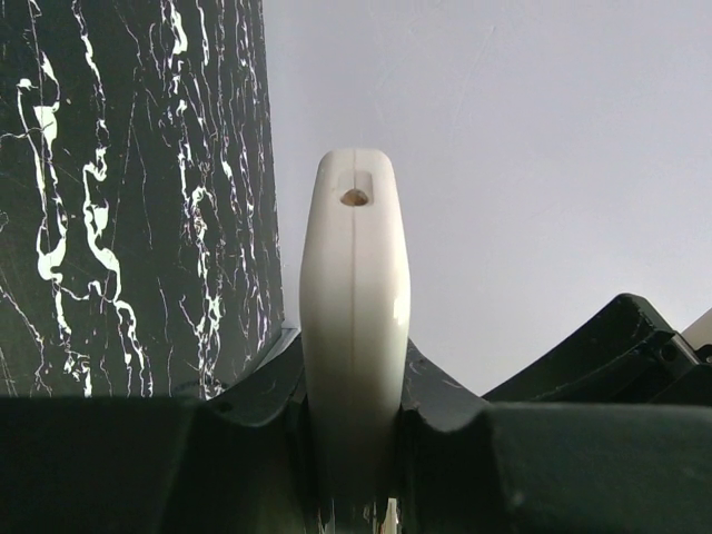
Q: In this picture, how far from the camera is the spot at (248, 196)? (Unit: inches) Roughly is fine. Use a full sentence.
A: The camera sees the spot at (248, 196) at a depth of 21 in.
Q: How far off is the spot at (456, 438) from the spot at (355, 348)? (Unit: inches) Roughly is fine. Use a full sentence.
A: The distance of the spot at (355, 348) from the spot at (456, 438) is about 1 in.
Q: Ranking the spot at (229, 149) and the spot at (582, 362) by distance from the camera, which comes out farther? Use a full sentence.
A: Checking the spot at (229, 149) against the spot at (582, 362), the farther from the camera turns out to be the spot at (229, 149).
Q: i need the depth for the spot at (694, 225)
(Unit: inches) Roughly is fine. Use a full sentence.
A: The spot at (694, 225) lies at roughly 26 in from the camera.
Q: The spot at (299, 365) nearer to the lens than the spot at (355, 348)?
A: No
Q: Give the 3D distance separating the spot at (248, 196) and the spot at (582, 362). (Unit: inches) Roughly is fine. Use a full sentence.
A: As the crow flies, the spot at (248, 196) to the spot at (582, 362) is 18 in.
